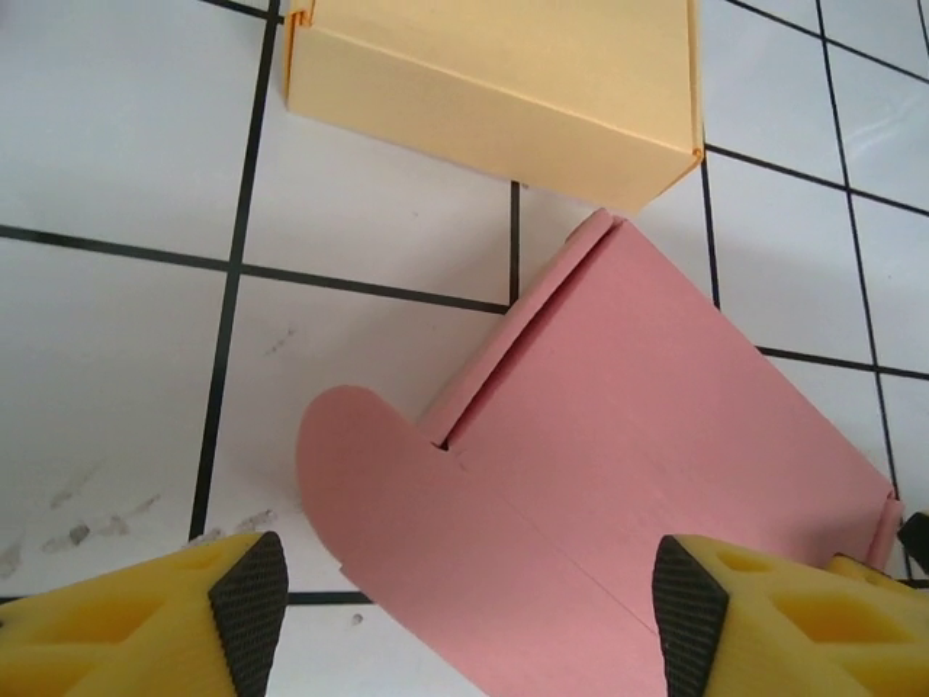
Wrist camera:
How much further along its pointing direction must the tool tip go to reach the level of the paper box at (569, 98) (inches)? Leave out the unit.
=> 5.8
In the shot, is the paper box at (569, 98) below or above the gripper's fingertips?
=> above
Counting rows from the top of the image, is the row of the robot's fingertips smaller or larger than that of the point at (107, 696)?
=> smaller
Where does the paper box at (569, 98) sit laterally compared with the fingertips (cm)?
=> 3.5 right
